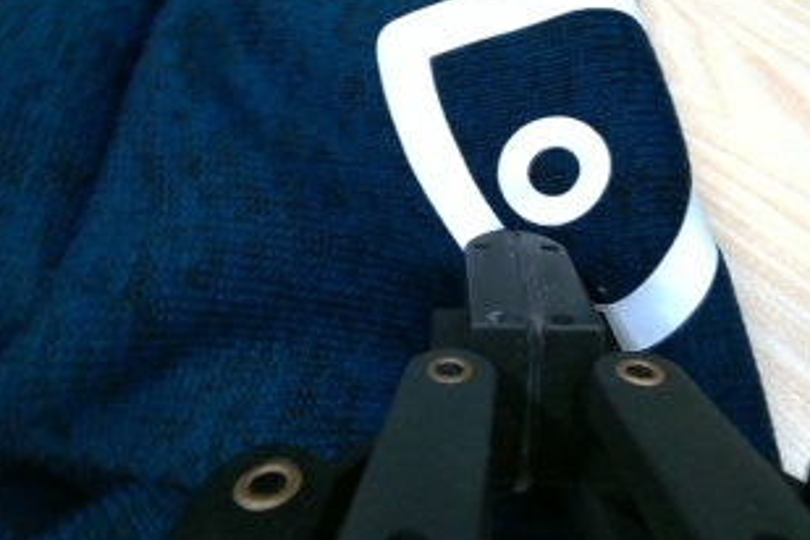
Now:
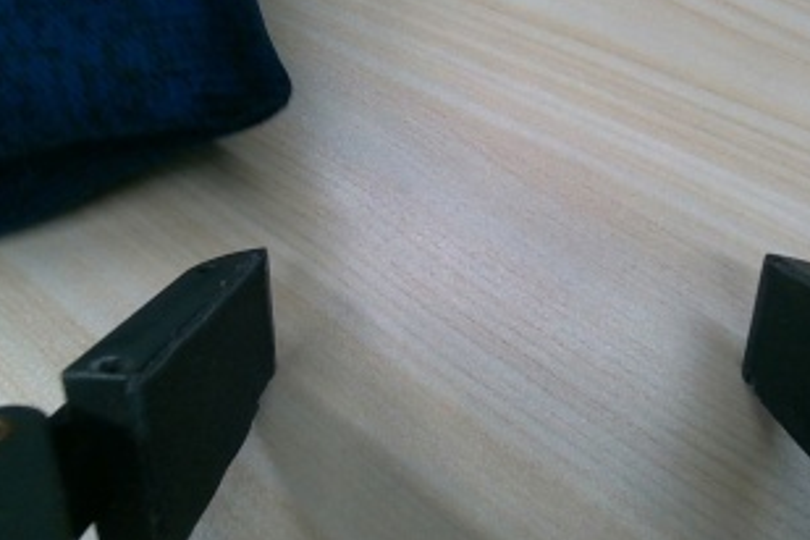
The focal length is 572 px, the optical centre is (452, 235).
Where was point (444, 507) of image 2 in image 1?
out of view
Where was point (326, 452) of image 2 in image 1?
out of view
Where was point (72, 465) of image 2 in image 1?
on the gripper
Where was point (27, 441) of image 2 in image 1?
on the gripper
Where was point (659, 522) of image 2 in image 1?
out of view
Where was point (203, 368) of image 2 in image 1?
on the gripper
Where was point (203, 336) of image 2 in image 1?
on the gripper
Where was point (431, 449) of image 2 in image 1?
out of view
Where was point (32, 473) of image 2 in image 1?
on the gripper
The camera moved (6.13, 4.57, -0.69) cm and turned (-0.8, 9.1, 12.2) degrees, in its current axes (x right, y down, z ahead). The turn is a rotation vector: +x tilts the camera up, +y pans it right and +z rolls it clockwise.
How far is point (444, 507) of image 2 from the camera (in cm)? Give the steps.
Match in image 1: out of view, so can't triangulate
Depth by eye ~ 9.1 cm
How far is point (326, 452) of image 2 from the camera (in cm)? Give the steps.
Match in image 1: out of view, so can't triangulate
Depth by eye ~ 9.5 cm
